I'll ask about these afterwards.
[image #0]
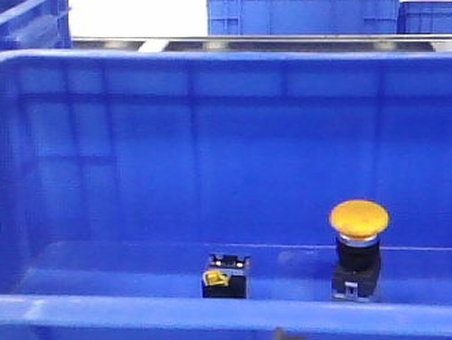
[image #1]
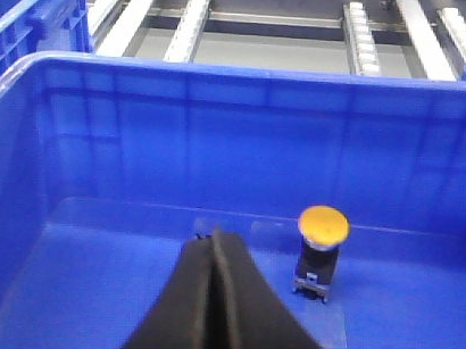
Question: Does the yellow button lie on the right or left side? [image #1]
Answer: Right.

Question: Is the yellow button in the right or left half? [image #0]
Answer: Right.

